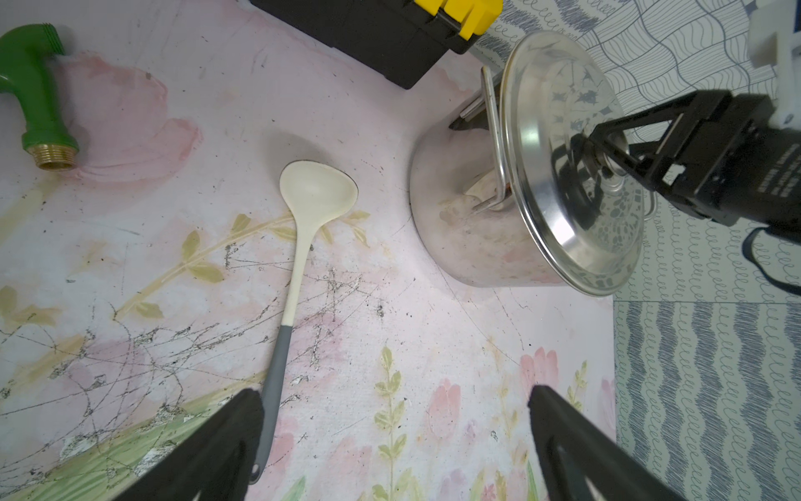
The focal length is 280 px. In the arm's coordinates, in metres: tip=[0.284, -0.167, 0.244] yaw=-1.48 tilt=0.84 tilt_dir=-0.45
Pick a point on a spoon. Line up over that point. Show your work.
Spoon: at (318, 190)
Going straight down, the gripper lands at: (286, 342)
Offset right in the image ≈ 0.018 m
Offset up in the image ≈ 0.147 m
Image right, in the arm's axes = (cos(yaw), sin(yaw)) = (cos(-1.48), sin(-1.48)) = (0.091, -0.996)
Image up, in the arm's axes = (-sin(yaw), cos(yaw)) = (0.996, 0.091)
Move = offset right × image right + offset up × image up = 0.018 × (0.091, -0.996) + 0.147 × (0.996, 0.091) = (0.148, -0.005) m
Target = tip + move = (0.284, -0.167) + (0.148, -0.005) = (0.432, -0.172) m
Distance to move = √(0.148² + (-0.005)²) = 0.148 m
Lined up before the move (within 0.02 m)? 0.148 ≥ 0.02, so no
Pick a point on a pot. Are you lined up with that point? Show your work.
Pot: at (552, 230)
Going straight down, the gripper lands at: (286, 342)
Offset right in the image ≈ 0.184 m
Offset up in the image ≈ 0.092 m
Image right, in the arm's axes = (cos(yaw), sin(yaw)) = (cos(-1.48), sin(-1.48)) = (0.091, -0.996)
Image up, in the arm's axes = (-sin(yaw), cos(yaw)) = (0.996, 0.091)
Move = offset right × image right + offset up × image up = 0.184 × (0.091, -0.996) + 0.092 × (0.996, 0.091) = (0.108, -0.175) m
Target = tip + move = (0.284, -0.167) + (0.108, -0.175) = (0.392, -0.342) m
Distance to move = √(0.108² + (-0.175)²) = 0.206 m
Lined up (within 0.02 m)? 0.206 ≥ 0.02, so no
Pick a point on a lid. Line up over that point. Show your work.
Lid: at (580, 201)
Going straight down, the gripper lands at: (286, 342)
Offset right in the image ≈ 0.221 m
Offset up in the image ≈ 0.121 m
Image right, in the arm's axes = (cos(yaw), sin(yaw)) = (cos(-1.48), sin(-1.48)) = (0.091, -0.996)
Image up, in the arm's axes = (-sin(yaw), cos(yaw)) = (0.996, 0.091)
Move = offset right × image right + offset up × image up = 0.221 × (0.091, -0.996) + 0.121 × (0.996, 0.091) = (0.141, -0.209) m
Target = tip + move = (0.284, -0.167) + (0.141, -0.209) = (0.425, -0.376) m
Distance to move = √(0.141² + (-0.209)²) = 0.252 m
Lined up before the move (within 0.02 m)? 0.252 ≥ 0.02, so no
